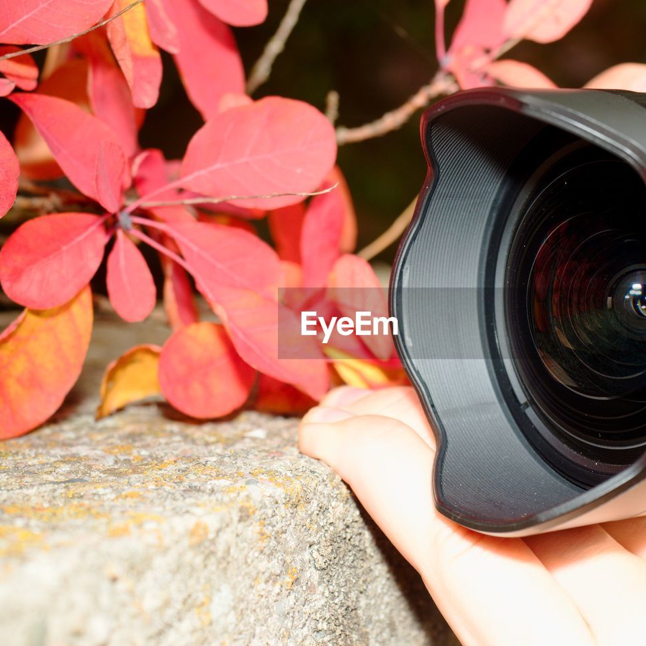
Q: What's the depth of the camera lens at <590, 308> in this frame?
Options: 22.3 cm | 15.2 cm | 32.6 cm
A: 22.3 cm
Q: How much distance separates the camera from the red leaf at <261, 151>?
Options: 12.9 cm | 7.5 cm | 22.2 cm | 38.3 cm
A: 22.2 cm
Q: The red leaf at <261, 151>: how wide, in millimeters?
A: 20 mm.
